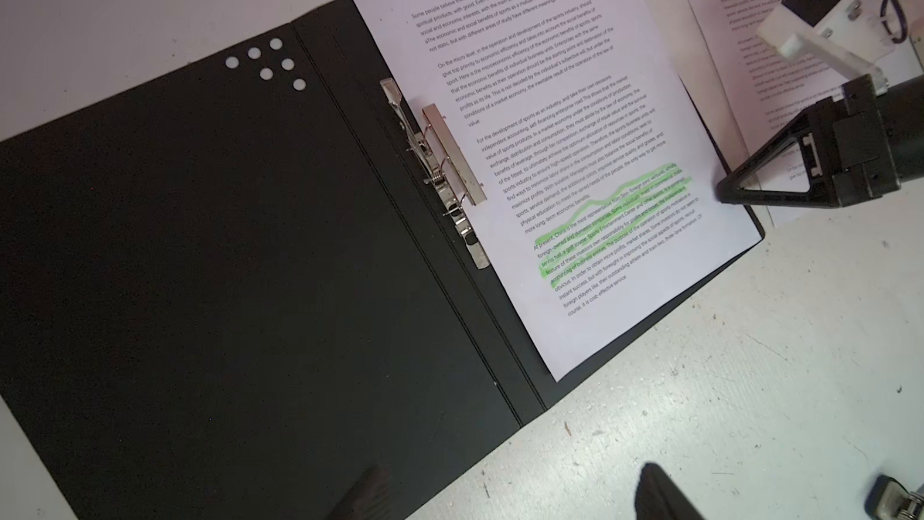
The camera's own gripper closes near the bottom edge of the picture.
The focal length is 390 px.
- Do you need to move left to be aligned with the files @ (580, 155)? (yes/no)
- no
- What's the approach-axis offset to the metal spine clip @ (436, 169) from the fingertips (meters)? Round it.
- 0.22 meters
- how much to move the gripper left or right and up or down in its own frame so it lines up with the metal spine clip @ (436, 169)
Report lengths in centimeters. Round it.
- left by 5 centimeters and up by 2 centimeters
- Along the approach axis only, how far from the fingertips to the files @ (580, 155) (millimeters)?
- 251 millimeters
